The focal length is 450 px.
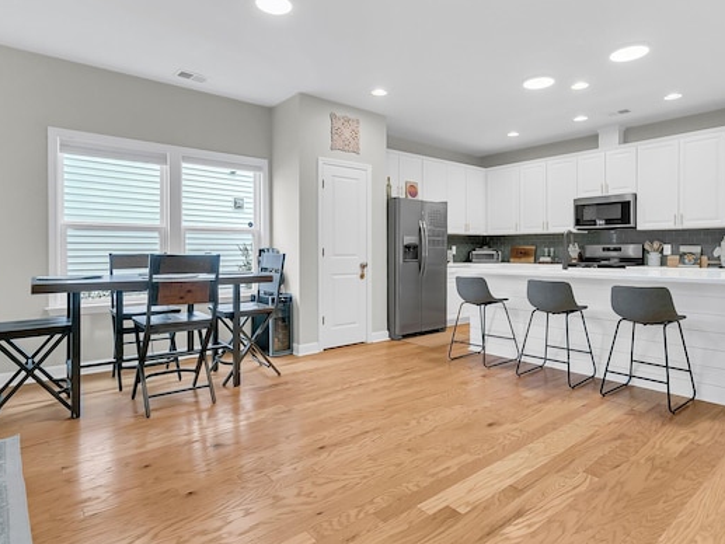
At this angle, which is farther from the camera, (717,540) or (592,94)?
(592,94)

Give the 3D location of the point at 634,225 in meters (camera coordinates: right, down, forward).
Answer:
(3.33, -0.58, 5.39)

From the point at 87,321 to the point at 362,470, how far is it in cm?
312

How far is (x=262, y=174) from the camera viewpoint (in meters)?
5.13

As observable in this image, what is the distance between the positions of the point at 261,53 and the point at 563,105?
331 centimetres

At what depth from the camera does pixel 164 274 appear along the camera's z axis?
10.2 feet

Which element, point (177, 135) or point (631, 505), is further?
point (177, 135)

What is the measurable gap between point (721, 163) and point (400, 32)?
3.90 m

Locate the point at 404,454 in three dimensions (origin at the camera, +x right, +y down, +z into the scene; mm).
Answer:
(226, 967, 2390)

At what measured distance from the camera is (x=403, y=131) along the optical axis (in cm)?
612

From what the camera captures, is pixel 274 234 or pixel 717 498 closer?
pixel 717 498

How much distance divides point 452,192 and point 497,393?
402cm

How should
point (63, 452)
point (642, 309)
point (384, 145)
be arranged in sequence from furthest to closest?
point (384, 145) → point (642, 309) → point (63, 452)

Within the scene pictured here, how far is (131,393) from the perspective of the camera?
3.57 metres

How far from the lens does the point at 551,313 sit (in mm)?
3664

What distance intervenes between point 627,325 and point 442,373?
5.11 ft

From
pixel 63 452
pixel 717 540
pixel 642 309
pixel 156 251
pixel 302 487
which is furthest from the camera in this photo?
pixel 156 251

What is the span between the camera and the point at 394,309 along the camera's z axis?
218 inches

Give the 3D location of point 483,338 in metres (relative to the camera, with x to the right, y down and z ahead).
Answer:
(1.20, 0.66, 4.45)

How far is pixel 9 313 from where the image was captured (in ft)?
12.5

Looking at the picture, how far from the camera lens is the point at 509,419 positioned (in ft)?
9.29

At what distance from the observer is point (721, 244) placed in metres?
4.94

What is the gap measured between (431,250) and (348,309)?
1419mm
